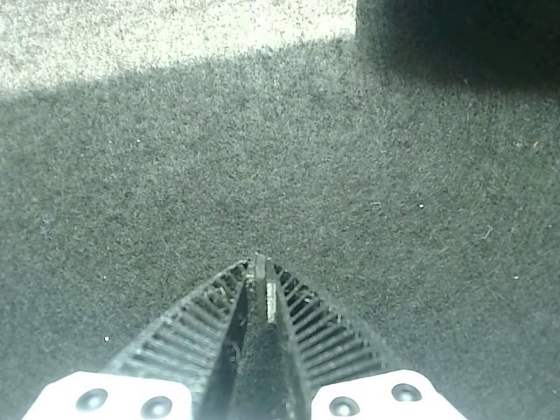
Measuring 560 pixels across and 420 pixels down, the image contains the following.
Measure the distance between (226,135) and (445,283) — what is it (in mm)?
93

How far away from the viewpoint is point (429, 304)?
13.3cm

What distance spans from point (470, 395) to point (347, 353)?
2.59 inches

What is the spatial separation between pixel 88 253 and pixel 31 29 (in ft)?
0.31

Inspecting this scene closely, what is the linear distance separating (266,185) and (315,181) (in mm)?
18

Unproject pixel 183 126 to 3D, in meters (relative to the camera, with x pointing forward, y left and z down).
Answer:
(0.148, 0.040, -0.032)

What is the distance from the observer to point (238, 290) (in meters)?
0.11

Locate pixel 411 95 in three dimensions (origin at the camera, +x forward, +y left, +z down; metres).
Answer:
(0.142, -0.044, -0.041)

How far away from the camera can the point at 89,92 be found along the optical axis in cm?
15.3

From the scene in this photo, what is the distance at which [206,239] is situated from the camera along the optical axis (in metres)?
0.14

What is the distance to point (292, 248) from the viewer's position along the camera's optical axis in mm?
139

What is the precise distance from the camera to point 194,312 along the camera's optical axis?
10.1 cm

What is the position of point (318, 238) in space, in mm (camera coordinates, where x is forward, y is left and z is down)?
(139, -10, 10)

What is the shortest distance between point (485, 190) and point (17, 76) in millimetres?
182

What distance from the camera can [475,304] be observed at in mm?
131

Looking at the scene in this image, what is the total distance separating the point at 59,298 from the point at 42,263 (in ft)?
0.05

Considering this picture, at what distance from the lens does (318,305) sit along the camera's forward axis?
0.346 feet

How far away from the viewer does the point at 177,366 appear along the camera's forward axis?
0.277 ft
